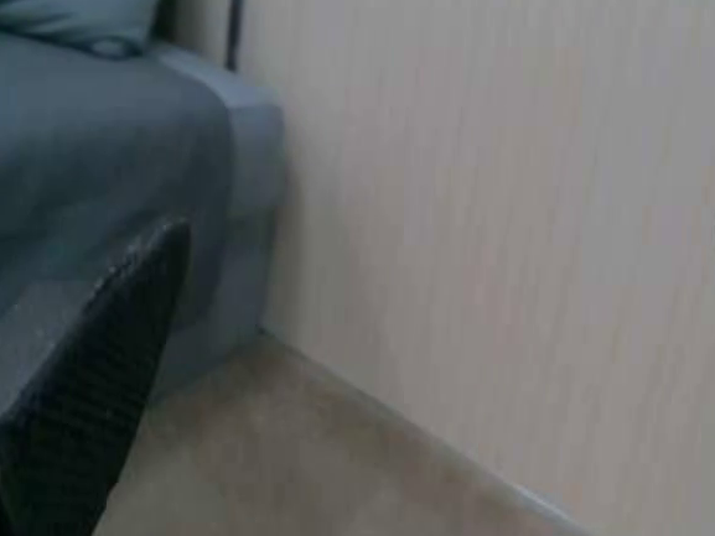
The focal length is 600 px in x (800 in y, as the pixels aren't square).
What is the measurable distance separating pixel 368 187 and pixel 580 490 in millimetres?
396

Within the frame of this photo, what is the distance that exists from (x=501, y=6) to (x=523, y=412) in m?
0.38

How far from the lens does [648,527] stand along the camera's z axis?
71.5cm

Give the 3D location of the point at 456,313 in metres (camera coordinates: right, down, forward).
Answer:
(0.131, 0.044, 0.785)

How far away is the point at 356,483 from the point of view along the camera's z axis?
75.5cm

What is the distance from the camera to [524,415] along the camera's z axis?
0.77 metres

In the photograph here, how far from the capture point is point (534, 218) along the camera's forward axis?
0.70 metres

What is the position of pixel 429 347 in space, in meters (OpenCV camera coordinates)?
(0.100, 0.079, 0.820)

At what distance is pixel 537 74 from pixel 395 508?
41.2 centimetres

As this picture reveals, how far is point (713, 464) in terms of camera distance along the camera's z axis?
2.150ft

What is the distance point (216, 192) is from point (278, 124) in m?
0.14

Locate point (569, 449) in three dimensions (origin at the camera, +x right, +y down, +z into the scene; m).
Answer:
(0.266, 0.170, 0.747)

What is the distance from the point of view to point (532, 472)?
783mm

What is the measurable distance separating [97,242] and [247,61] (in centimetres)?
35.2

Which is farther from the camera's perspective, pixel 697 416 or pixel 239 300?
pixel 239 300

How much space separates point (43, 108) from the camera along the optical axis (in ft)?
1.80

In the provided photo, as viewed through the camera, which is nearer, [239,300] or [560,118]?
[560,118]

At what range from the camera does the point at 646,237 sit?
633mm

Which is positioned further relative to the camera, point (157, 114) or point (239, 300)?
point (239, 300)

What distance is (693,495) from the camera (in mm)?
676

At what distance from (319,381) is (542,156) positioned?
1.338ft
